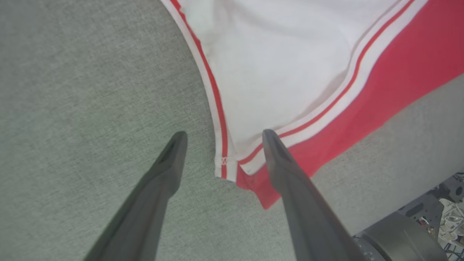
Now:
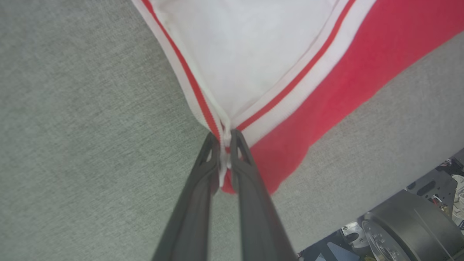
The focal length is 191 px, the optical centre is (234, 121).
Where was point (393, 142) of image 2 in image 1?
[391, 169]
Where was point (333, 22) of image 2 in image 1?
[348, 65]
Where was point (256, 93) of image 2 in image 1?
[278, 121]
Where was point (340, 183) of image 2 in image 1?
[342, 203]
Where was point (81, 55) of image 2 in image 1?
[130, 77]
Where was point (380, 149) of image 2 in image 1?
[379, 175]
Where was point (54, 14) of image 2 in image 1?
[109, 39]
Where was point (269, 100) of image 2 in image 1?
[289, 127]
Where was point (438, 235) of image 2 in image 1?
[425, 256]
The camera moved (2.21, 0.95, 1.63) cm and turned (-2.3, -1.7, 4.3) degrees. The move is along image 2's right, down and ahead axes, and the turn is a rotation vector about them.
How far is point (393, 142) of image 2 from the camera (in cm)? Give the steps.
Same point in image 1: (391, 169)
Lens distortion: too large to triangulate
Depth: about 15.3 cm
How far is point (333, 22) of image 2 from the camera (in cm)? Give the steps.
Same point in image 1: (348, 65)
Lens distortion: small
With the camera's turn undone = (348, 65) rotated by (2.3, 1.7, -4.3) degrees = (352, 47)
Parallax in y = 47 - 22 = 25 px
Pixels from centre = 47 - 121 = -74 px
Depth = (focal length * move down - pixels from centre * move ahead) / parallax = (191 * 0.95 - (-74) * 1.63) / 25 = (181.45 - (-120.62)) / 25 = 302.07 / 25 = 12.1 cm
